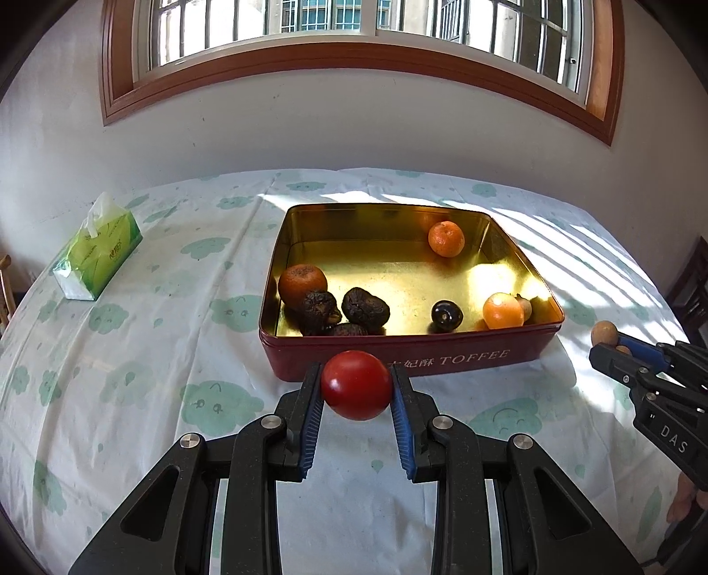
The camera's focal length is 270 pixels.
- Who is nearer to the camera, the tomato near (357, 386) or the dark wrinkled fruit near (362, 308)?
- Of the tomato near (357, 386) and the dark wrinkled fruit near (362, 308), the lower depth value goes to the tomato.
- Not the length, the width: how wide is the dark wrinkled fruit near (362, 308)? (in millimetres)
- The real width of the dark wrinkled fruit near (362, 308) is roughly 38 millimetres.
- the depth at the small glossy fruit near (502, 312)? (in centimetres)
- From where the picture was taken, the small glossy fruit near (502, 312) is about 20.8 centimetres away.
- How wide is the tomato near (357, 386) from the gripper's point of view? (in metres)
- The physical width of the tomato near (357, 386) comes out to 0.030 metres.
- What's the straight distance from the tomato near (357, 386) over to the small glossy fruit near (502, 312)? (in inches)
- The vector from the tomato near (357, 386) to the small glossy fruit near (502, 312) has a length of 6.6 inches.
